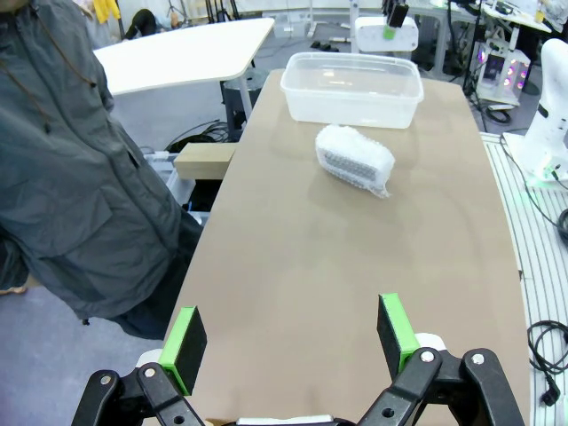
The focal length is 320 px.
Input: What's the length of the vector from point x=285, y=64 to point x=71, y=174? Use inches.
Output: 111 inches
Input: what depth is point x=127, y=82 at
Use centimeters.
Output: 105 centimeters
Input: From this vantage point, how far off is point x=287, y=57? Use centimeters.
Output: 292 centimeters
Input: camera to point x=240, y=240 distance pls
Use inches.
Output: 23 inches
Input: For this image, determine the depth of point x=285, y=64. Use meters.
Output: 2.84 meters
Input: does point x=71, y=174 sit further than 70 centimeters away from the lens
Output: nope
